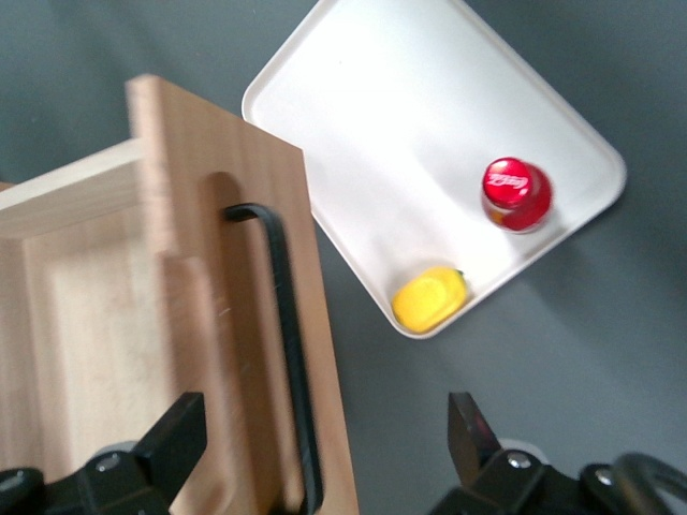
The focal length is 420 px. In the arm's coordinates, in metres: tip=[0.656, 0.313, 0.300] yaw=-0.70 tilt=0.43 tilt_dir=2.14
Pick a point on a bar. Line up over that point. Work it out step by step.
Bar: at (288, 353)
Where the gripper would land: (456, 307)
Offset right in the image ≈ -0.022 m
Offset up in the image ≈ 0.013 m, ignoring height (the point only appears below the landing spot because of the viewpoint)
Image right, in the arm's axes = (cos(yaw), sin(yaw)) = (cos(-0.70), sin(-0.70)) = (0.765, -0.644)
Image up, in the arm's axes = (-sin(yaw), cos(yaw)) = (0.644, 0.765)
Move = offset right * image right + offset up * image up = -0.022 * (0.765, -0.644) + 0.013 * (0.644, 0.765) = (-0.008, 0.024) m
Goal = tip + move = (0.656, 0.313) + (-0.008, 0.024) = (0.648, 0.337) m
Distance to move = sqrt((-0.008)^2 + 0.024^2) = 0.025 m
Lined up before moving (within 0.02 m)? 0.025 >= 0.02, so no
